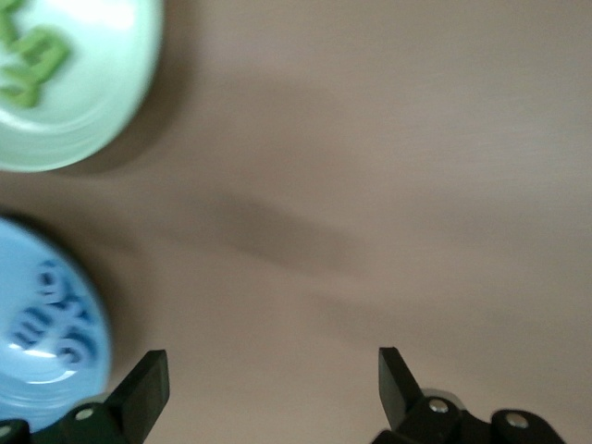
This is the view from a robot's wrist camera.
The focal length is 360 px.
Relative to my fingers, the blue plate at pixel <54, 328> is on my left.
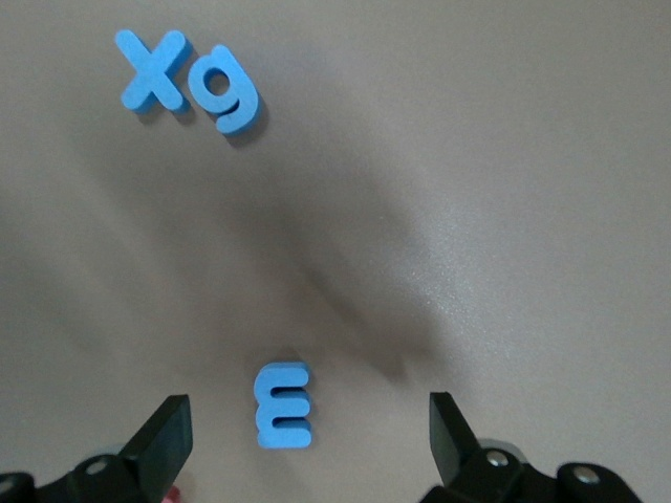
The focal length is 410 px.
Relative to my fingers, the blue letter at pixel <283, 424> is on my left.
